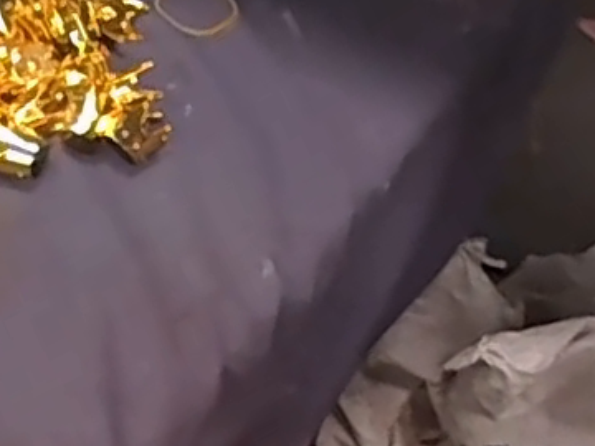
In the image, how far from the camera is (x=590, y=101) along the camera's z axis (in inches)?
49.09

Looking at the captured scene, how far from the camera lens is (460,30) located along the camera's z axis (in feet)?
1.708

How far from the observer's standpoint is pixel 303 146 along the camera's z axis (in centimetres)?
46.8

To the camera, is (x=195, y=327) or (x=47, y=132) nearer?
(x=195, y=327)

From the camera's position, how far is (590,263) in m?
0.764

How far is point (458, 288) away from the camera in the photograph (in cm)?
63.2

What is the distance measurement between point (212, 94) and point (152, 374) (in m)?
0.160

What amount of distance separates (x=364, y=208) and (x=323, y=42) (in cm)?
10.8

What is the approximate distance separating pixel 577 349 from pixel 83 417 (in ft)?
1.003

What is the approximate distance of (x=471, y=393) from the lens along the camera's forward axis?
0.555 metres

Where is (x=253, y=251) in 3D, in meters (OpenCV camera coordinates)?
(-0.020, 0.013, 0.432)

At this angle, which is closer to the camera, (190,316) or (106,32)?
(190,316)

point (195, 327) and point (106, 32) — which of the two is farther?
point (106, 32)

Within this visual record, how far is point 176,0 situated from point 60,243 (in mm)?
166

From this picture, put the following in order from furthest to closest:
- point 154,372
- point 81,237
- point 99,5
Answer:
point 99,5, point 81,237, point 154,372

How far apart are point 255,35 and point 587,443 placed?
313mm

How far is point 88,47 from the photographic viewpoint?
488mm

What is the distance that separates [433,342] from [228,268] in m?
0.256

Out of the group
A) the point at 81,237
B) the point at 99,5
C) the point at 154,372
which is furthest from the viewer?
the point at 99,5

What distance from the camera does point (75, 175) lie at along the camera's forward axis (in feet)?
1.510

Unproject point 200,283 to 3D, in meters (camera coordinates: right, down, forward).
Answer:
(-0.043, 0.027, 0.423)

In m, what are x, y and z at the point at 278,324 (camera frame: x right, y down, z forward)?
(-0.009, 0.045, 0.426)

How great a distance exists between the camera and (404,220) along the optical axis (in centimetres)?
51.0
